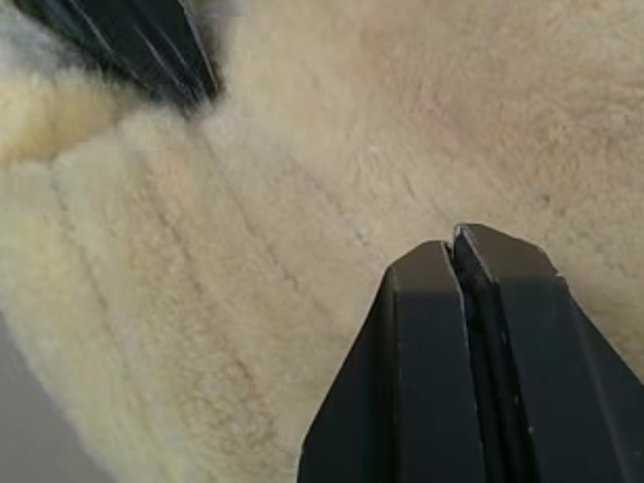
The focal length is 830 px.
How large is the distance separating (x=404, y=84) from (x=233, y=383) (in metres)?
0.049

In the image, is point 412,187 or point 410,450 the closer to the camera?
point 410,450

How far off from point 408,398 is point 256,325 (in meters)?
0.045

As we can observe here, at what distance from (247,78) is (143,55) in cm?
1.7

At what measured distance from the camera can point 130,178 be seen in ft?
0.411

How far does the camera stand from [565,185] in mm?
104

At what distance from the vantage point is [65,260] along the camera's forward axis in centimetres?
12.0

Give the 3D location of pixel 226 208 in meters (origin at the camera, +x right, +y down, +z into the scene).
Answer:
(-0.013, -0.005, 0.119)

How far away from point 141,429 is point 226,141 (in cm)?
4.6

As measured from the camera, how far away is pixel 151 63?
0.437ft

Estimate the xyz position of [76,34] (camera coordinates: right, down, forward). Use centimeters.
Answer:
(-4.1, -3.5, 13.9)

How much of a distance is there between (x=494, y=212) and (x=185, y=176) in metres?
0.047

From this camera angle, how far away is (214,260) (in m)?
0.114

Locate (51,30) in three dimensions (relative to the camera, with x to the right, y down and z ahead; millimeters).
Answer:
(-47, -37, 146)

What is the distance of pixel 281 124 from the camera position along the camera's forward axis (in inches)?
4.94

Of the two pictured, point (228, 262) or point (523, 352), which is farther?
point (228, 262)

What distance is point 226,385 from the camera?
4.05 inches

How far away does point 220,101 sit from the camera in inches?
5.22

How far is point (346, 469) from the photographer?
6.4 centimetres
